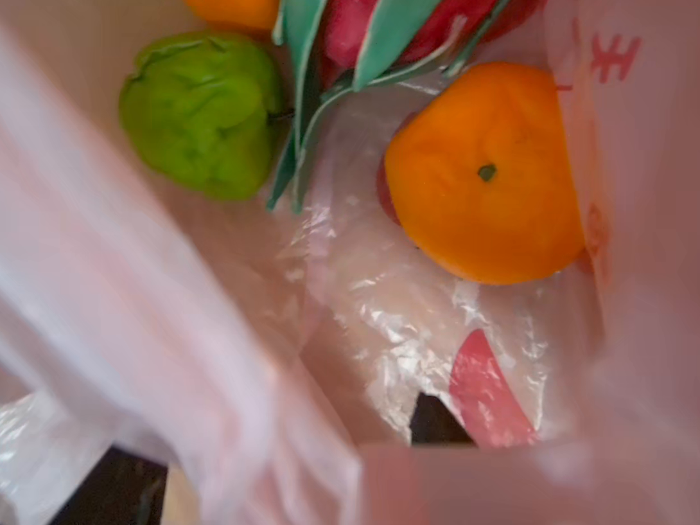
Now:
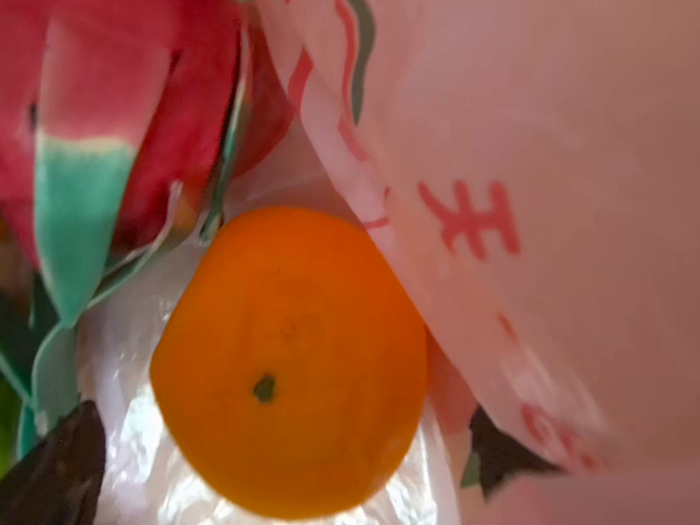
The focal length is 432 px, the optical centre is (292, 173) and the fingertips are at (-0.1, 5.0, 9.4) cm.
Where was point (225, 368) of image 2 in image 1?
[463, 149]
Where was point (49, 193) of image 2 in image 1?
out of view
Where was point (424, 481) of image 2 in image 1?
[543, 317]
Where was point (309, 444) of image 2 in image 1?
[505, 221]
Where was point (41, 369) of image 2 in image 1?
[316, 121]
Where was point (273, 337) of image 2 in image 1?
[504, 139]
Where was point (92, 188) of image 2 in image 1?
out of view
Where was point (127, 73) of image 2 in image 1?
out of view
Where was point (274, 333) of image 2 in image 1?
[506, 137]
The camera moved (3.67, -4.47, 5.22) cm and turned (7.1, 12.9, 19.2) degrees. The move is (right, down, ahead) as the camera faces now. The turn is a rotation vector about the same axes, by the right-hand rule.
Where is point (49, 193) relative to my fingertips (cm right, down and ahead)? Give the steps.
In image 1: out of view, so can't triangulate
Depth by eye ≈ 9.4 cm
Right of the camera = (x − centre x) × depth / focal length = (49 − 292) × 9.4 / 432 = -5.3 cm
Down from the camera = (y − centre y) × depth / focal length = (193 − 173) × 9.4 / 432 = 0.4 cm
Offset = (right, down, depth) − fingertips = (-5.3, 0.4, 9.4) − (-0.1, 5.0, 9.4) = (-5.2, -4.6, 0.0) cm
If I closed now, would that point be between the fingertips? no
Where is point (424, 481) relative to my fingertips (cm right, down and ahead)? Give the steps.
In image 1: (543, 317)
Lens distortion: small
With the camera's turn undone = (543, 317) rotated by (-7.1, -12.9, -19.2) degrees = (472, 289)
Shift in y = 289 − 481 = -192 px
Pixels from centre = 289 − 173 = 116 px
Depth = (focal length × move down − pixels from centre × move ahead) / shift = (432 × (-4.47) − 116 × 5.22) / (-192) = (-1931.04 − 605.52) / (-192) = -2536.56 / (-192) = 13.2 cm
Right of the camera ≈ 4.0 cm
Down from the camera ≈ 8.8 cm
Offset = (right, down, depth) − fingertips = (4.0, 8.8, 13.2) − (-0.1, 5.0, 9.4) = (4.1, 3.8, 3.8) cm
If I closed now, would that point be between the fingertips? no
